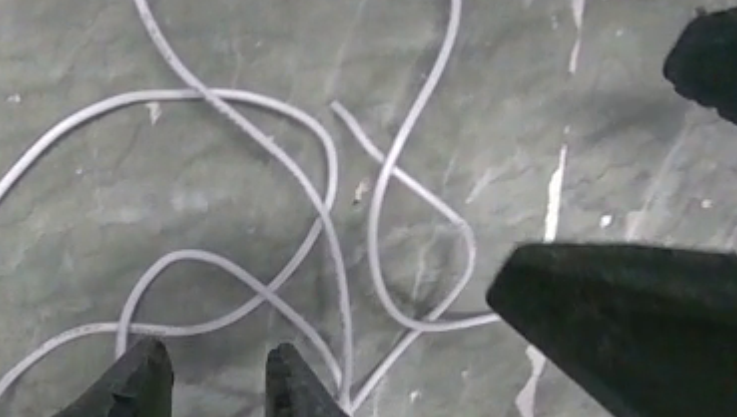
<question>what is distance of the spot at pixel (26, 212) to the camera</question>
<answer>0.156 metres.</answer>
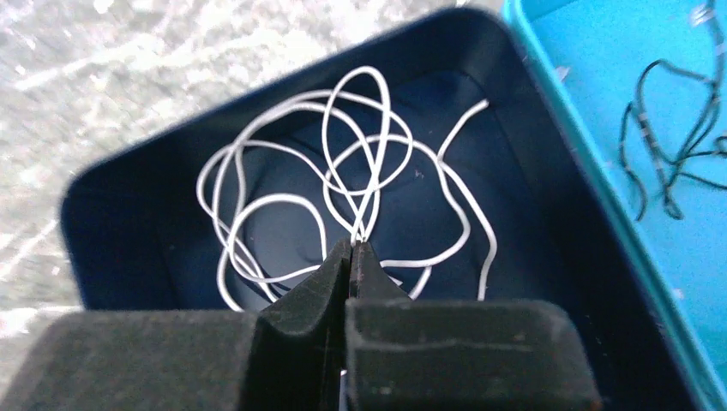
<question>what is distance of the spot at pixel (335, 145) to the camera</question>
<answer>0.189 metres.</answer>
